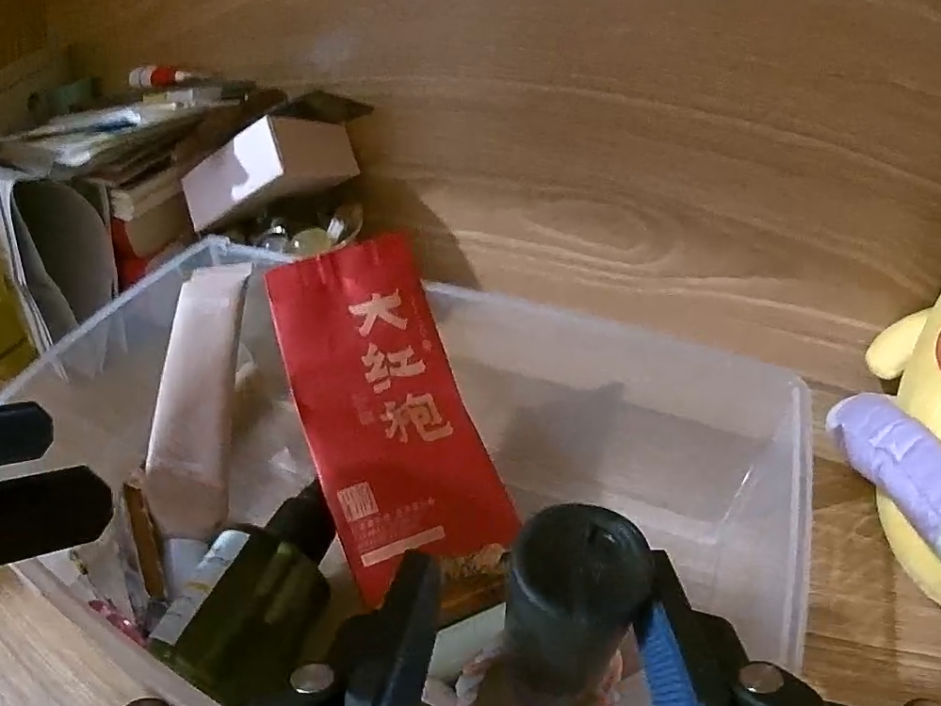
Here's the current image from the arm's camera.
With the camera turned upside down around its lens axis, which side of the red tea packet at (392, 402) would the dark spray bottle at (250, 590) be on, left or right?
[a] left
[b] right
b
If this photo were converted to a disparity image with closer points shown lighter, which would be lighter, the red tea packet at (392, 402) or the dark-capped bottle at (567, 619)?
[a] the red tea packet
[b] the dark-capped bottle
b
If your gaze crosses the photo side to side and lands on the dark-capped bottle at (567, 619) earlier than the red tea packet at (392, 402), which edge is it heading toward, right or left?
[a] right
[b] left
b
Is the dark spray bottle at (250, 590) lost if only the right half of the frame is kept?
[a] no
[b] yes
b
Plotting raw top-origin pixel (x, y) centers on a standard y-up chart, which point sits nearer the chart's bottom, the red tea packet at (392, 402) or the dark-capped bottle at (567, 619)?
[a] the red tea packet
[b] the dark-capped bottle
a
